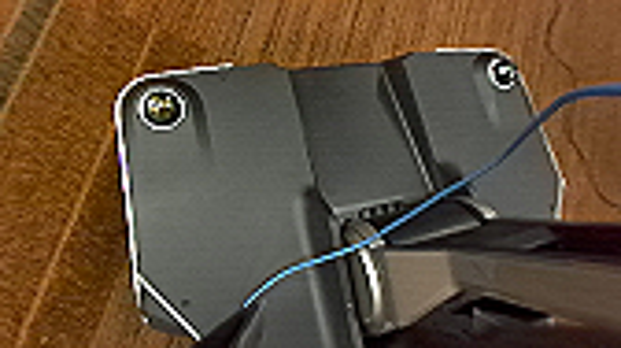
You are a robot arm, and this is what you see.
[request] How far is the spot at x=264, y=212 away from the spot at x=97, y=90 (centimetres)? A rough figure will do.
[reply] about 48 centimeters
[request] what is distance between the spot at x=497, y=79 and the spot at x=31, y=38
In centimetres, please. A rough figure will do.
[reply] about 85 centimeters
[request] What is the Euclidean distance between the spot at x=393, y=220 and the spot at x=286, y=161 (centimetres)? A rough figure will do.
[reply] about 15 centimeters
[request] At what distance from the camera does the spot at x=97, y=90 appear (centimetres)? A rough figure will do.
[reply] about 66 centimeters
[request] Does the spot at x=497, y=79 fall at a range of less than 30 centimeters from the camera? True or false?
[reply] false
